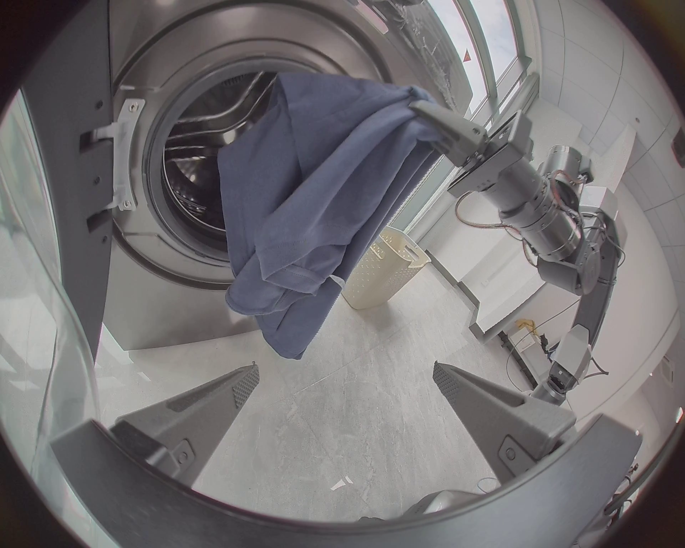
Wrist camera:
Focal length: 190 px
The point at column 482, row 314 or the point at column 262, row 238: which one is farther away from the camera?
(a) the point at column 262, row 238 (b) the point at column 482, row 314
(b) the point at column 482, row 314
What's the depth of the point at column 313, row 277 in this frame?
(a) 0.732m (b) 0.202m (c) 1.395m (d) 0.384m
(b) 0.202m
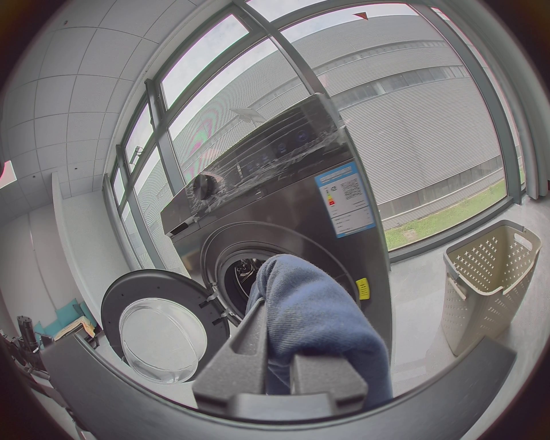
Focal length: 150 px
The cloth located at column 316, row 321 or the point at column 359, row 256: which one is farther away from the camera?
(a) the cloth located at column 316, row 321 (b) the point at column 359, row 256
(b) the point at column 359, row 256
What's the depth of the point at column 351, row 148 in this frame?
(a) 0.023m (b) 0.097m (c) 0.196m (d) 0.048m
(c) 0.196m
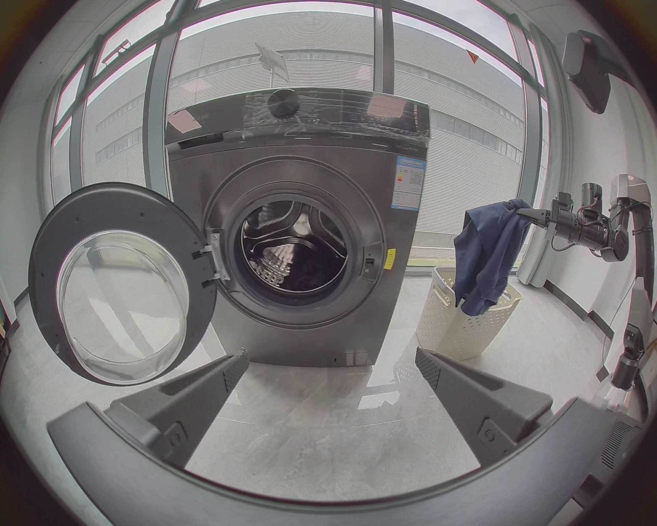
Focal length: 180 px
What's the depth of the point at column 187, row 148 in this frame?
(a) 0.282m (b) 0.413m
(a) 0.282m
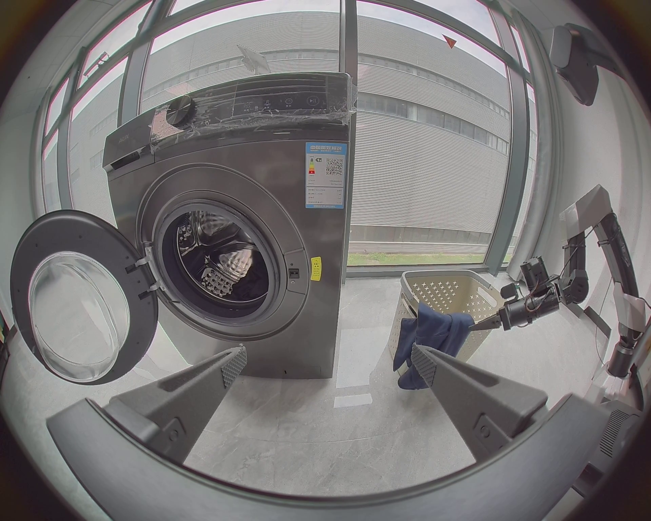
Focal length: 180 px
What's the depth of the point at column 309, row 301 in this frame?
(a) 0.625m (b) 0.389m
(b) 0.389m
